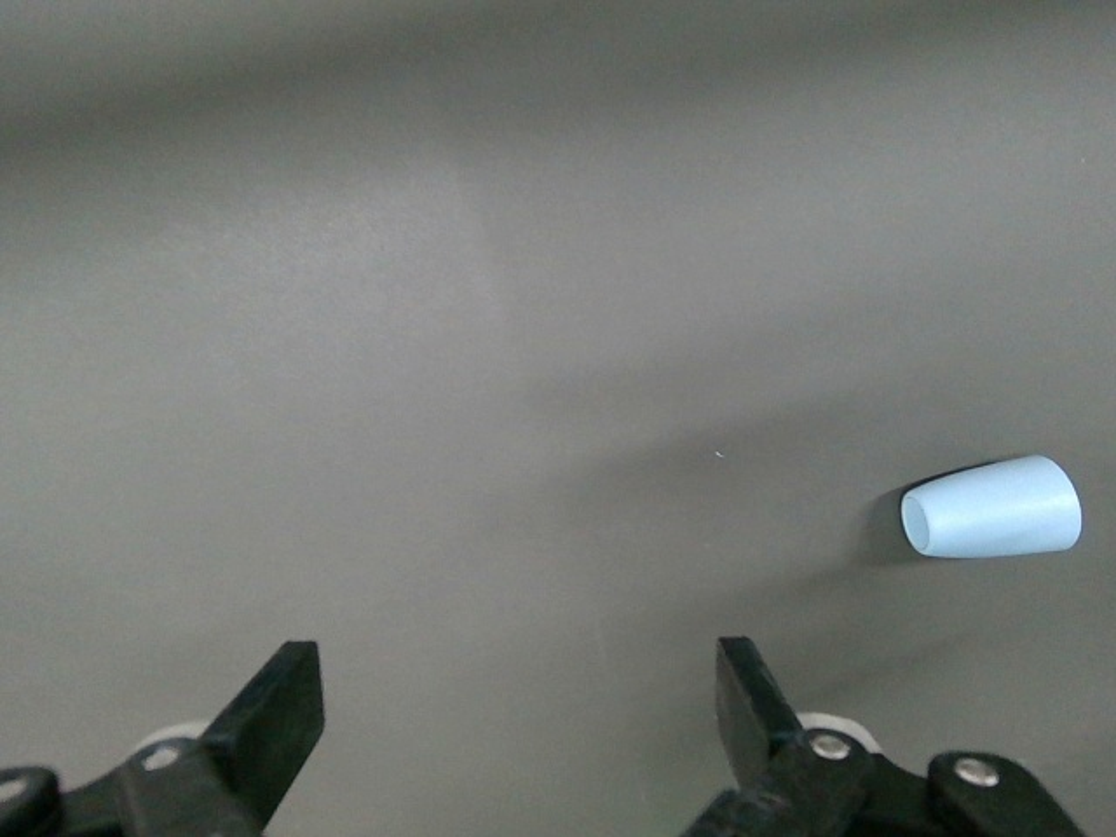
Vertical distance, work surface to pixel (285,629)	0 centimetres
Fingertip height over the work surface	37 centimetres
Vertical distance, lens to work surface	52 centimetres
